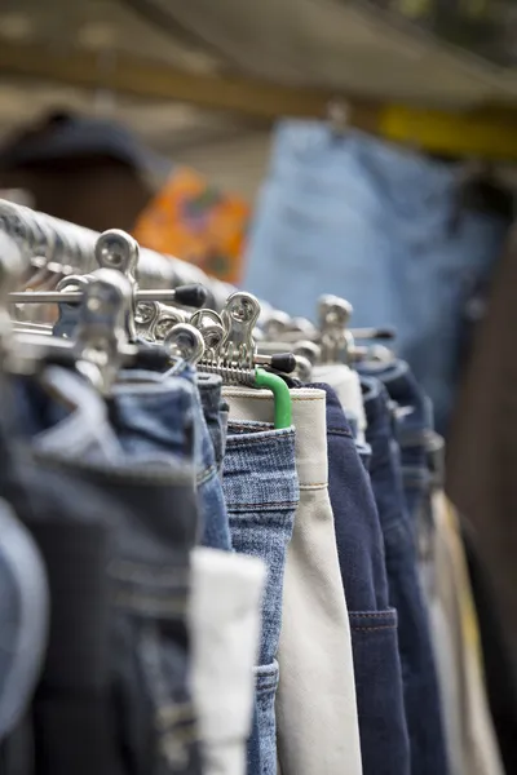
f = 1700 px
Of the pair the green plastic hanger at 278,397 and the dark wash jeans at 409,429, the one farther out is the dark wash jeans.
